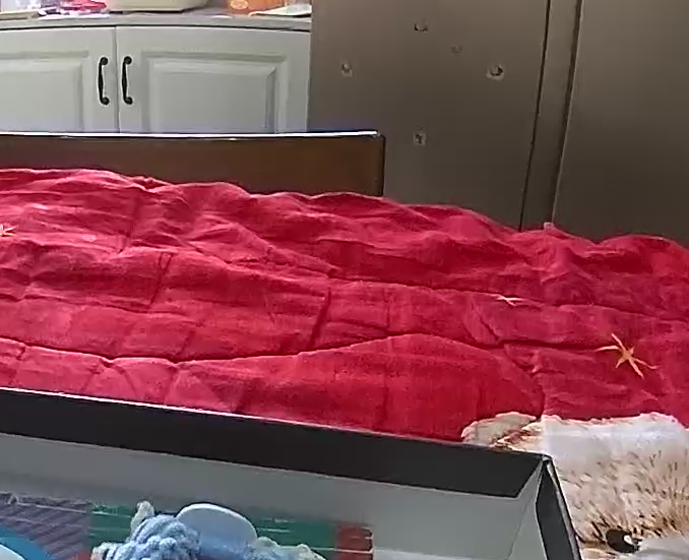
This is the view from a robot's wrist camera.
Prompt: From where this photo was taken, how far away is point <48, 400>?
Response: 21 centimeters

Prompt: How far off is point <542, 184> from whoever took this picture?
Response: 131 centimeters

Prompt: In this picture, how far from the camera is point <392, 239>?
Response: 45 centimeters

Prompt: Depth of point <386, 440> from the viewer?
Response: 21 centimeters

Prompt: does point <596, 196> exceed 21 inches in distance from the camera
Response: yes

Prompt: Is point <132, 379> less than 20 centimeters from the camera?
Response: no

